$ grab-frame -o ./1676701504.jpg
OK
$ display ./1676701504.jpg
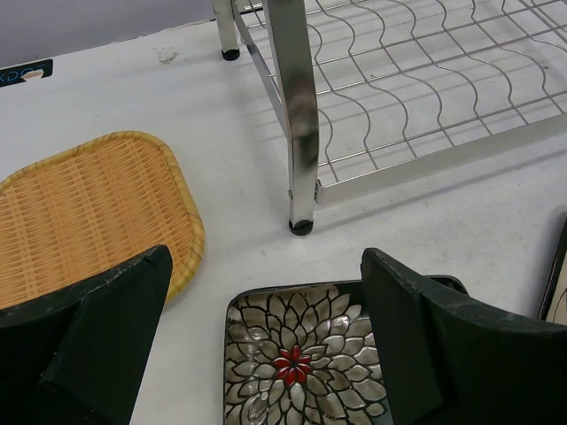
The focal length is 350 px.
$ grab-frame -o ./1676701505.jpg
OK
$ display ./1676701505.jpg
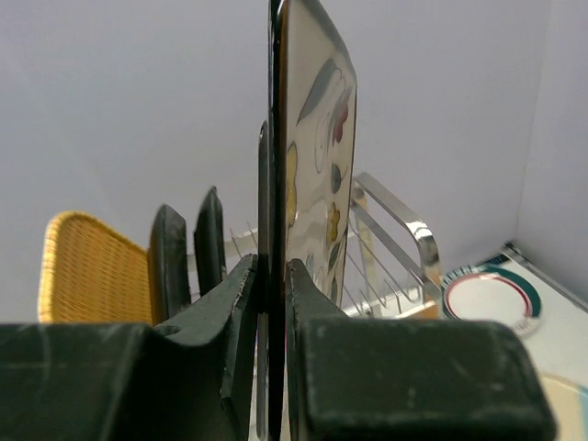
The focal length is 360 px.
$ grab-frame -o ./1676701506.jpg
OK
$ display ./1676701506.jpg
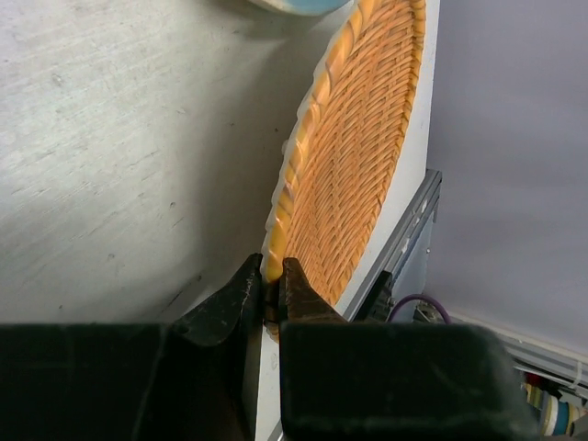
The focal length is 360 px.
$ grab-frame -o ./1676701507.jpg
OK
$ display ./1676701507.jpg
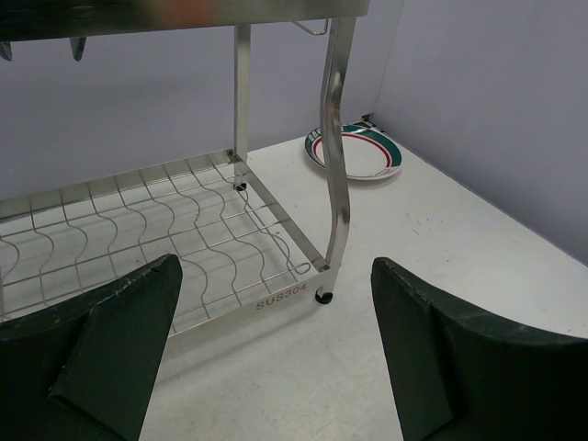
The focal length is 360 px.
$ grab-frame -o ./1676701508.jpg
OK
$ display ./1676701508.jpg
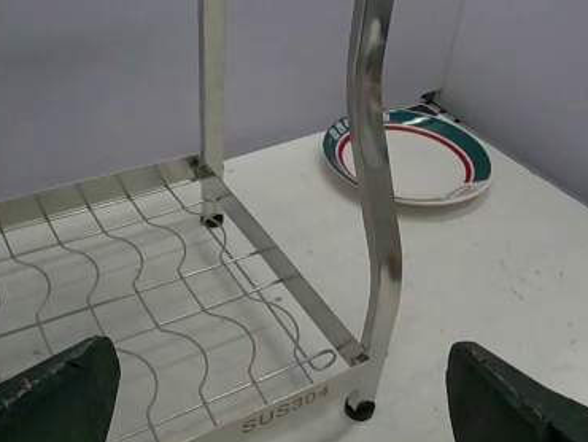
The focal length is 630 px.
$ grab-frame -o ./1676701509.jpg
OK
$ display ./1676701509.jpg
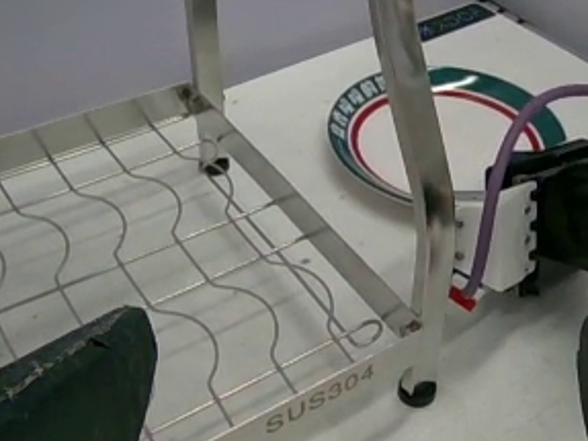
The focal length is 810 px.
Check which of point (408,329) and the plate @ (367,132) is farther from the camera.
The plate @ (367,132)
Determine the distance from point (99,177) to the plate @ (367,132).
22.1 cm
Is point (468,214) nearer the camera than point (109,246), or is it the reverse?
Point (468,214)
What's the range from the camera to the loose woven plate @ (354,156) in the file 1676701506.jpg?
20.2 cm
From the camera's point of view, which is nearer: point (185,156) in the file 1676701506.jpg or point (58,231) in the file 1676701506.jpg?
Point (58,231) in the file 1676701506.jpg
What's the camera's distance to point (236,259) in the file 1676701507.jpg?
52.3 cm
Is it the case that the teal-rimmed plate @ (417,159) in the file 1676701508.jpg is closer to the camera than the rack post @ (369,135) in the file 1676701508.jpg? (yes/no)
No
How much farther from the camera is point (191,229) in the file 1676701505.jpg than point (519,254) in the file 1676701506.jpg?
12.6 cm
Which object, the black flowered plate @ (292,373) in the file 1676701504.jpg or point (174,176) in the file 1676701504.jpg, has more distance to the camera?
Point (174,176) in the file 1676701504.jpg
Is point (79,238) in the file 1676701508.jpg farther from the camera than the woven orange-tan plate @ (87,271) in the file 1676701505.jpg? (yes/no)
Yes
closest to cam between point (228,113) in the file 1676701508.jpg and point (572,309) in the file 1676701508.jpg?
Point (572,309) in the file 1676701508.jpg
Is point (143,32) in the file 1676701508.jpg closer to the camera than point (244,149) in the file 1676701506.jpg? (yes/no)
No
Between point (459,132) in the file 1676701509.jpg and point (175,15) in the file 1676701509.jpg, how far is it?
26.0 cm
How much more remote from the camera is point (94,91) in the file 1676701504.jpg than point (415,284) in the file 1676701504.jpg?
33.7 cm
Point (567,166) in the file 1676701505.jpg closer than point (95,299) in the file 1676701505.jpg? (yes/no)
No
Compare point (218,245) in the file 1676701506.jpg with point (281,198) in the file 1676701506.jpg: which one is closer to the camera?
Point (281,198) in the file 1676701506.jpg
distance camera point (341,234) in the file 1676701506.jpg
22.4 cm
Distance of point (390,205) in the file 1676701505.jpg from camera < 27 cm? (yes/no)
No
